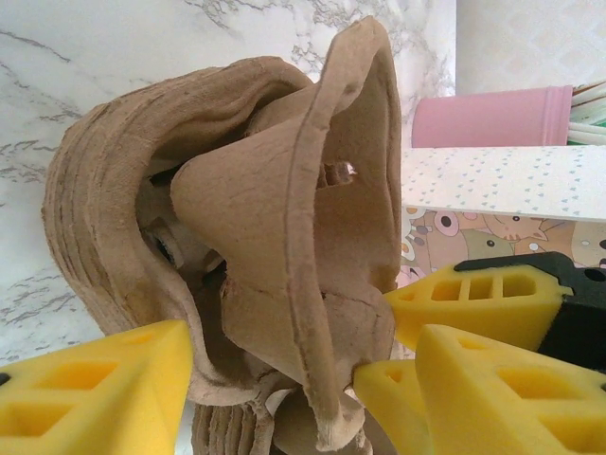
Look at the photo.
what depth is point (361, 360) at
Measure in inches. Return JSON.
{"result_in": 5}
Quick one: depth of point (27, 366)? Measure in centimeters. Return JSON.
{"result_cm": 7}
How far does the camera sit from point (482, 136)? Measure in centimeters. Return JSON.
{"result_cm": 41}
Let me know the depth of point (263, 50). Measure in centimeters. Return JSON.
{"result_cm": 23}
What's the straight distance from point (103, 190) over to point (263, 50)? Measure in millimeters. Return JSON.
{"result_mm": 174}
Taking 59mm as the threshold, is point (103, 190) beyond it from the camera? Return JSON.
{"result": true}
